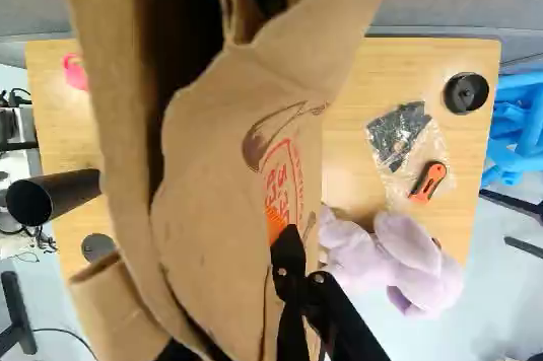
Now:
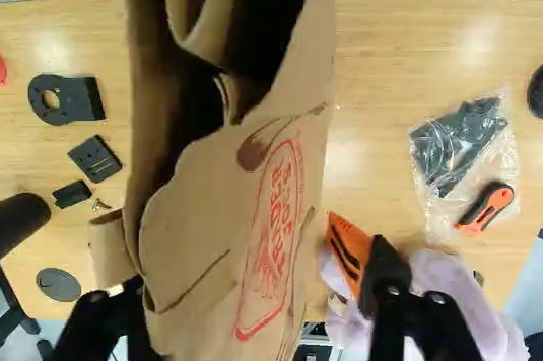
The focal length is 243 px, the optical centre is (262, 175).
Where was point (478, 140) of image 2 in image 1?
[414, 130]
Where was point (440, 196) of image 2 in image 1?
[393, 171]
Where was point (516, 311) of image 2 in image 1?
[510, 328]
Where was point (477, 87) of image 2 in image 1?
[407, 94]
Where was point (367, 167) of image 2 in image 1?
[339, 150]
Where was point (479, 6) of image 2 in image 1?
[401, 44]
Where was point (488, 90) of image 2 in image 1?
[415, 96]
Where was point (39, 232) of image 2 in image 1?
[93, 201]
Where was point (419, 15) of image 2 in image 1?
[363, 50]
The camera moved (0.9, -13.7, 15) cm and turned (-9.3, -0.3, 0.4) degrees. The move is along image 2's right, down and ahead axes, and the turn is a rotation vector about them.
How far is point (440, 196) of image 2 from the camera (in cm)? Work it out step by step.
In image 1: (393, 171)
Lens distortion: small
With the camera's turn undone = (393, 171) rotated by (9.3, 0.3, -0.4) degrees = (397, 130)
Parallax in y = 130 - 196 = -66 px
Pixels from centre = 130 - 175 = -45 px
Depth = (focal length * move down - pixels from centre * move ahead) / parallax = (243 * (-13.7) - (-45) * 15) / (-66) = (-3329.1 - (-675)) / (-66) = -2654.1 / (-66) = 40.2 cm
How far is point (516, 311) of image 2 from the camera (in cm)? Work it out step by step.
In image 1: (510, 328)
Lens distortion: too large to triangulate
Depth ≈ 143.5 cm
